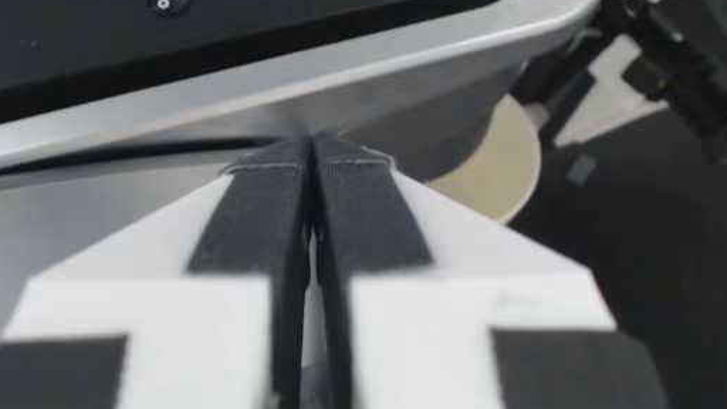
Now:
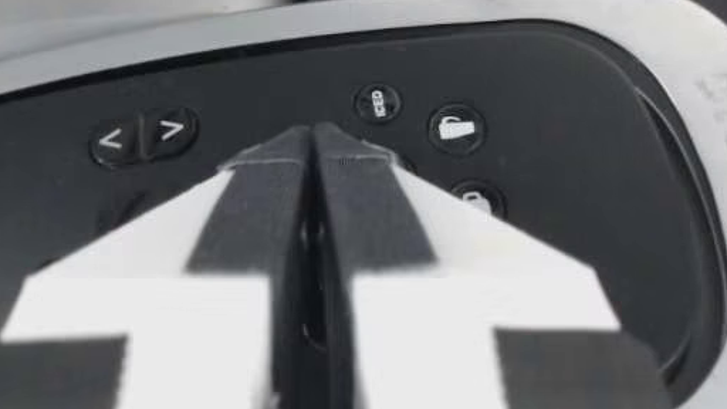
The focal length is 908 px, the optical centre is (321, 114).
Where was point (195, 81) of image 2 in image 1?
out of view
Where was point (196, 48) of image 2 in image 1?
out of view
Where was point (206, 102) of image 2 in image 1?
out of view
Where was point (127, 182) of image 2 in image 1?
out of view
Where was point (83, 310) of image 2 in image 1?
on the gripper
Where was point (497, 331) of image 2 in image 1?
on the gripper
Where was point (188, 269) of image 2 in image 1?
on the gripper
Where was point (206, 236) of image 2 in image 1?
on the gripper
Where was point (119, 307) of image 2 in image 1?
on the gripper
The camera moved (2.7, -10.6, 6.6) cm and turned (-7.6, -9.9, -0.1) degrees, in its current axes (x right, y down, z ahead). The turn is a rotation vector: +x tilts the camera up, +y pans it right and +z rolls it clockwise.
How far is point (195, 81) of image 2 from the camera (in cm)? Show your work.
In image 1: out of view, so can't triangulate
Estimated depth ≈ 17.1 cm
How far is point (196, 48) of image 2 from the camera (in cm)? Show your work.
In image 1: out of view, so can't triangulate
Estimated depth ≈ 17.5 cm
